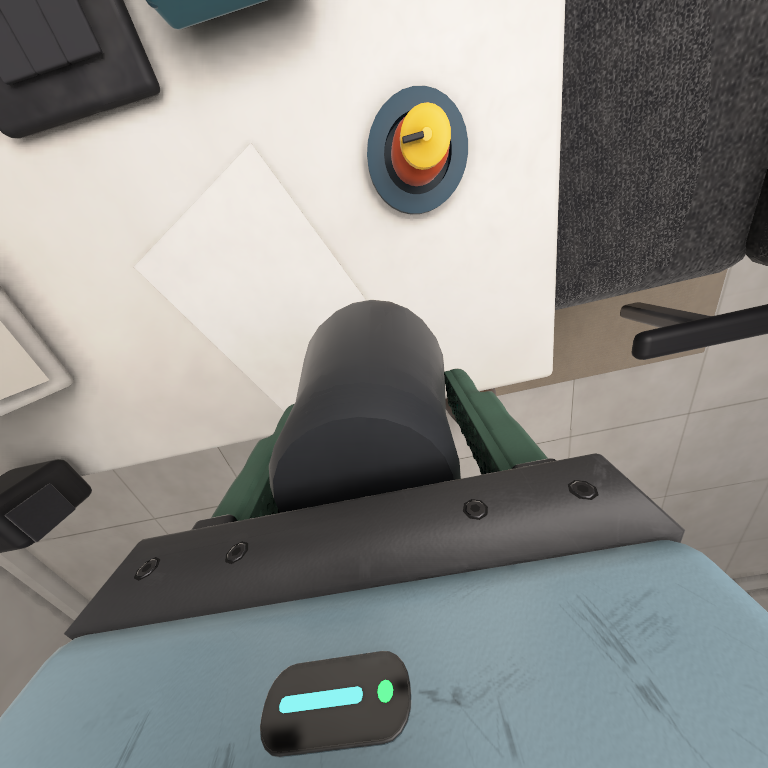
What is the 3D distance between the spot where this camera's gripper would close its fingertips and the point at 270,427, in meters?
0.384

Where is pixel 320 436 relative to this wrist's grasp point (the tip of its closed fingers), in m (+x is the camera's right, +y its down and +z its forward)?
(-0.012, 0.003, -0.082)

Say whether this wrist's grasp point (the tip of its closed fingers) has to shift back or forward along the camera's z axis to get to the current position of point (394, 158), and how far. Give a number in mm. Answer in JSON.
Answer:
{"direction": "forward", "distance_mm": 143}

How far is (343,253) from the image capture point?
0.367 meters

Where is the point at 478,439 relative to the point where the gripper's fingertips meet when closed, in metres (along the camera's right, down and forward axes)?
(0.037, 0.009, -0.054)

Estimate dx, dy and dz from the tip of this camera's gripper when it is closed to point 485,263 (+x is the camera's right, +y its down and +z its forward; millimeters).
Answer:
(141, -173, 225)

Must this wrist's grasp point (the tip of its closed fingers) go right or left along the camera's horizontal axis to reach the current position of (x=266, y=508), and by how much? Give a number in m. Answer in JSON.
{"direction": "left", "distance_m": 0.036}

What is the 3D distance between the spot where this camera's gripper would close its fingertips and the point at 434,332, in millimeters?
288

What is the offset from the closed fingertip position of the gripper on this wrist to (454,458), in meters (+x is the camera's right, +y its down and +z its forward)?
(0.023, 0.010, -0.076)

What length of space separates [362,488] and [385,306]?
0.326 ft

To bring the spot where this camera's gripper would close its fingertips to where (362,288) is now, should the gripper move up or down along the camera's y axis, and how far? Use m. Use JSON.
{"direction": "up", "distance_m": 0.142}

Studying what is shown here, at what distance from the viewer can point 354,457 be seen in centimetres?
7.2

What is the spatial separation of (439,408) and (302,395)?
0.146 ft

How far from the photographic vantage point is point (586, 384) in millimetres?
1345

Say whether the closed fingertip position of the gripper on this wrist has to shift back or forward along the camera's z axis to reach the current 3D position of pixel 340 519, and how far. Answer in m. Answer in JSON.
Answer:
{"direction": "back", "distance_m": 0.092}

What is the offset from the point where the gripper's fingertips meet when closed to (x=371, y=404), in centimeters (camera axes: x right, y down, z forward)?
(0.1, -0.5, -8.2)

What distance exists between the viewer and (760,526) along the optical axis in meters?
1.835

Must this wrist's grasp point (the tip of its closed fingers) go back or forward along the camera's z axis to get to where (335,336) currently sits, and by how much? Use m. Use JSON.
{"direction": "back", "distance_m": 0.030}

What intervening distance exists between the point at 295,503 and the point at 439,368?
8.3 cm

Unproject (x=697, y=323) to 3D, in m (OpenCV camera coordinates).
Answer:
(0.605, -0.117, 0.539)
